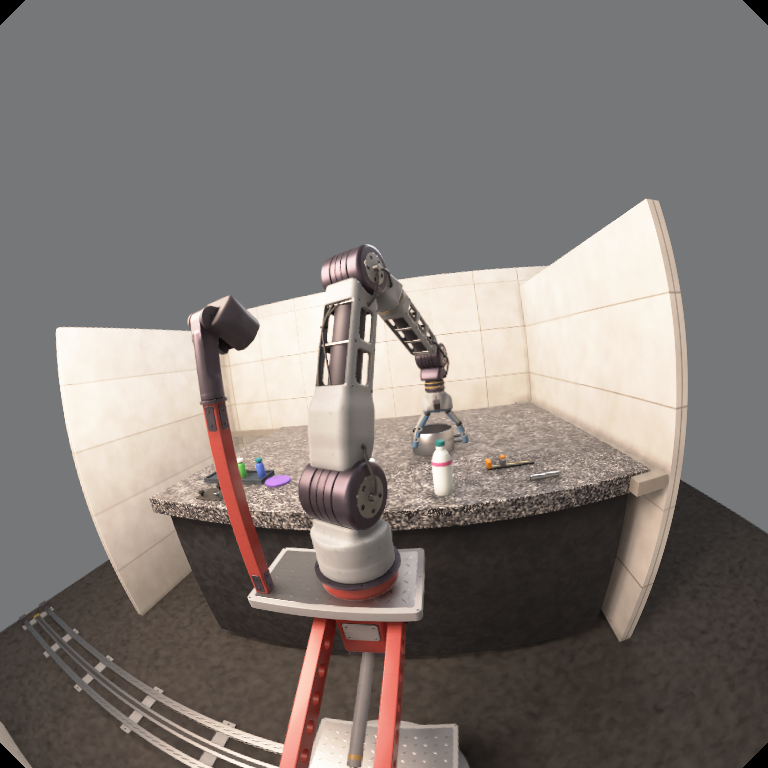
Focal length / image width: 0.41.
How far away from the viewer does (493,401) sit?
7.470 feet

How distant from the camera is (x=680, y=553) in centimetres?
107.5

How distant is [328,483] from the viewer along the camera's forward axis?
0.501 metres

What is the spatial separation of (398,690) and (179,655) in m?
1.459

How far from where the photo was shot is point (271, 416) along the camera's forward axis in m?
2.538

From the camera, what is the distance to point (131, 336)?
1.522 m

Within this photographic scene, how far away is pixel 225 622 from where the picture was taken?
1121 mm

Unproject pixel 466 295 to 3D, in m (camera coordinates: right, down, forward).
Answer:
(0.609, -0.653, 2.223)

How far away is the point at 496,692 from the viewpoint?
748mm

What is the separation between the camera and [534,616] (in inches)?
35.40

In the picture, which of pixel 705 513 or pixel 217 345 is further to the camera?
pixel 705 513

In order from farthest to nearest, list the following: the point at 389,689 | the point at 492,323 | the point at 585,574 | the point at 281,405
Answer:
1. the point at 281,405
2. the point at 492,323
3. the point at 585,574
4. the point at 389,689

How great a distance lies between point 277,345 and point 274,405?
49.7 centimetres

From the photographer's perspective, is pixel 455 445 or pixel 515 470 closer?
pixel 515 470

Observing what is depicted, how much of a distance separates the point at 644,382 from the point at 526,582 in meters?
0.812

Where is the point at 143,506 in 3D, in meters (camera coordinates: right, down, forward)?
(-1.469, 0.748, 1.442)

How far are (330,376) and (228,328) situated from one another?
0.197m

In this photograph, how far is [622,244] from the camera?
81.8 centimetres

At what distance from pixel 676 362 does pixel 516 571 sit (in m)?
0.853

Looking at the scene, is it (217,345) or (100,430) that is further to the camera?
(100,430)

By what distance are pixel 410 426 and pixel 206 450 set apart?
158.8cm

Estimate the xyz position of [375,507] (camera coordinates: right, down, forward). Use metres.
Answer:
(-0.015, 0.217, 0.528)

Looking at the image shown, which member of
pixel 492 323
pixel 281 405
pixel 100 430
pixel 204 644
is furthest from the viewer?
pixel 281 405
